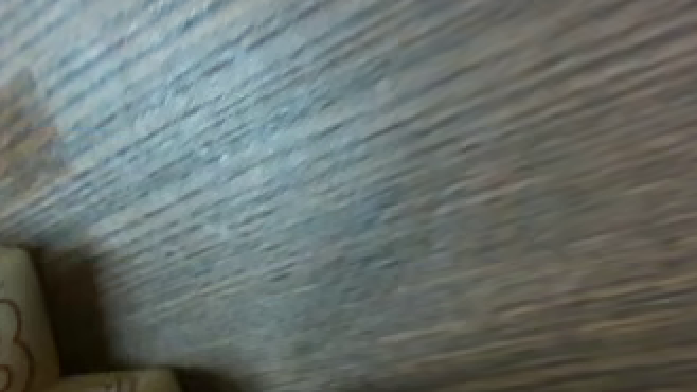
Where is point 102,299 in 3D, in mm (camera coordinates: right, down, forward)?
(-43, 18, 114)

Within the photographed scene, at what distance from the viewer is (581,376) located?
84 mm

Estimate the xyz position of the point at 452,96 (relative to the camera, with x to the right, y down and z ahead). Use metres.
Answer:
(0.011, -0.011, 0.081)

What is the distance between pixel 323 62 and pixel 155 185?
3.4cm

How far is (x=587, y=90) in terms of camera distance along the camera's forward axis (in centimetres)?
7.5

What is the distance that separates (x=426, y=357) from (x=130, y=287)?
0.051 metres

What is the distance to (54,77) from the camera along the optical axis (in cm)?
10.4

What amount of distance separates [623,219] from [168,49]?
61mm

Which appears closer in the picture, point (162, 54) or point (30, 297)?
point (162, 54)

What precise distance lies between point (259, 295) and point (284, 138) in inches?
0.97

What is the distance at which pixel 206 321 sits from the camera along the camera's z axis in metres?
0.106

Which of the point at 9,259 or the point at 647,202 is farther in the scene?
the point at 9,259

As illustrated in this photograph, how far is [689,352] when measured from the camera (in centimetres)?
7.9

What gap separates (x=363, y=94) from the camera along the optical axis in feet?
0.279

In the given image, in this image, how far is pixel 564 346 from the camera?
0.084 meters

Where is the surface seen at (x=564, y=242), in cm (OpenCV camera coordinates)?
(2.4, 0.5, 8.1)

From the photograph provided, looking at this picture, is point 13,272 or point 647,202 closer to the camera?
point 647,202

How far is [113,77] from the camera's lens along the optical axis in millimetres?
100

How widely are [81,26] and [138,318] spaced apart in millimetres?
48

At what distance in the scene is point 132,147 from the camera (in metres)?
0.102
